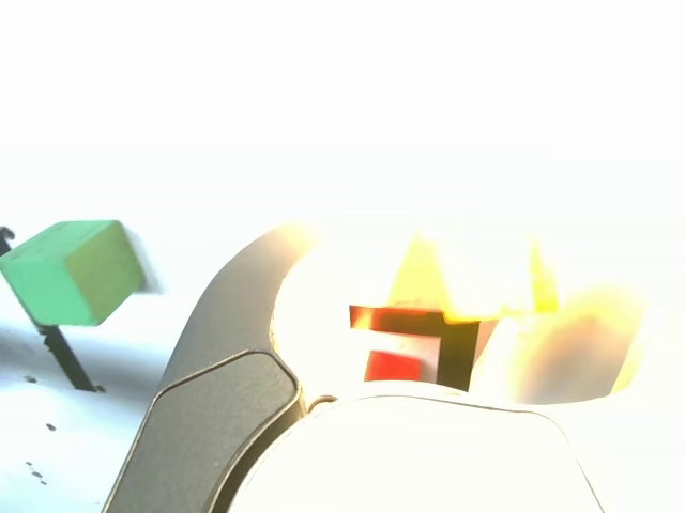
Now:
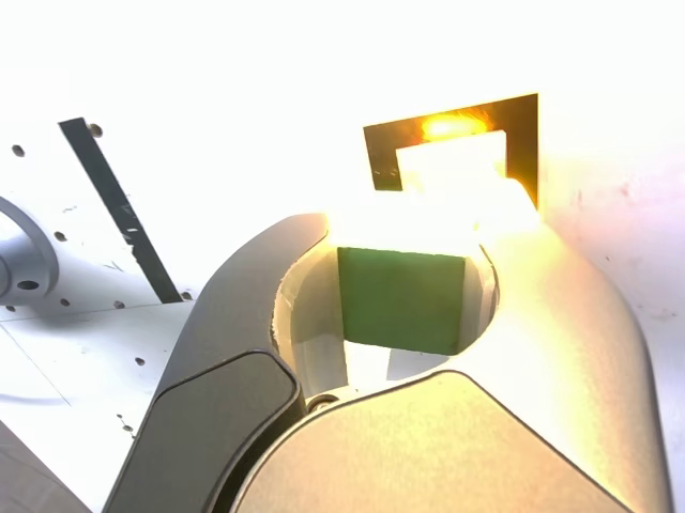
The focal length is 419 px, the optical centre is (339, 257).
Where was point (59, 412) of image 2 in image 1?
out of view
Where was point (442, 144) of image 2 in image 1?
[373, 334]
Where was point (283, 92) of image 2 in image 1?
[208, 249]
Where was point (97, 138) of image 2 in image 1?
[9, 240]
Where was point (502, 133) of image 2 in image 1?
[437, 339]
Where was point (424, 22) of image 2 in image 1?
[365, 227]
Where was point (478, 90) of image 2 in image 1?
[417, 298]
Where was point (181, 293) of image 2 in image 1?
[95, 385]
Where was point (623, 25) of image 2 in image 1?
[577, 281]
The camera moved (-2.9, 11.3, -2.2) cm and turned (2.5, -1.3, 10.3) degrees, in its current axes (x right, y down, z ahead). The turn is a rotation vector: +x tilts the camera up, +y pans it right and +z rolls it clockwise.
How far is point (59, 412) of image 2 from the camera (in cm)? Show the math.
In image 1: out of view, so can't triangulate
Depth: about 45.1 cm
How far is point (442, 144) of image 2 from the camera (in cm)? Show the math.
In image 1: (373, 334)
Lens distortion: small
Without the rotation = (373, 334) rotated by (-2.5, 1.3, -10.3) degrees = (398, 345)
Shift in y = 345 - 144 = 201 px
Pixels from centre = 345 - 257 = 88 px
Depth = (focal length * move down - pixels from centre * move ahead) / shift = (419 * 11.3 - 88 * (-2.2)) / 201 = (4734.7 - (-193.6)) / 201 = 4928.3 / 201 = 24.5 cm
